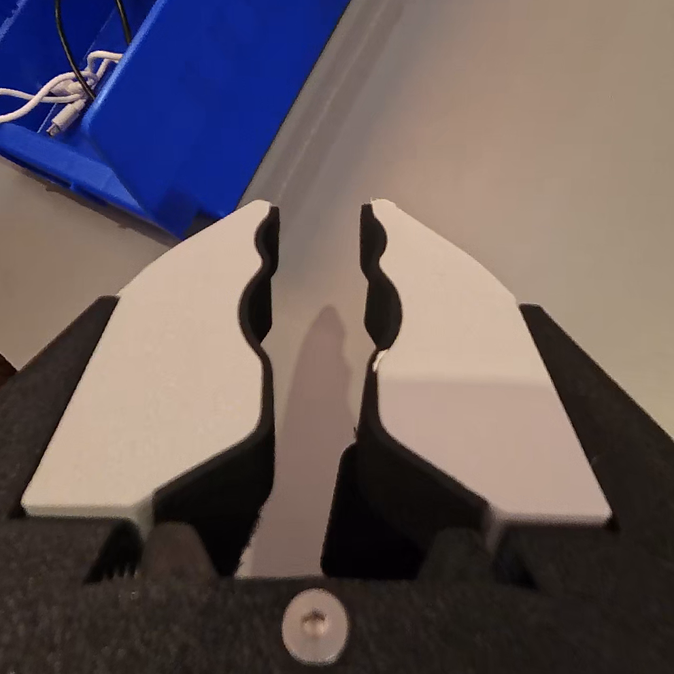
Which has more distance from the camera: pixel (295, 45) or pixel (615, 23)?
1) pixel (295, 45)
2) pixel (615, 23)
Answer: 1)
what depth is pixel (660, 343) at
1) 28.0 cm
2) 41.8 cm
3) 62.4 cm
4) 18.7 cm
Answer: 4)
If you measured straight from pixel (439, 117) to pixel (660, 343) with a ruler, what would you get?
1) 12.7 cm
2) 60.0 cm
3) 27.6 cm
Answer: 1)
